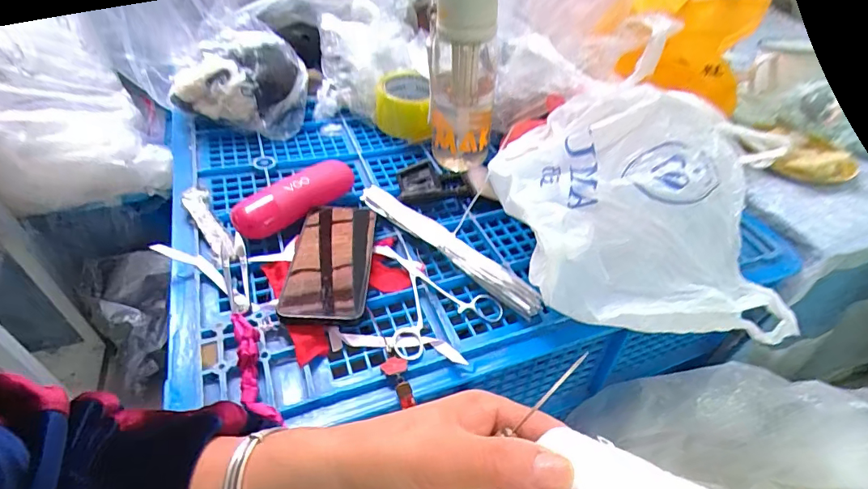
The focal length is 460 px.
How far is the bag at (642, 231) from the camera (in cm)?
44.7
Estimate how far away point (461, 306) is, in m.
0.464
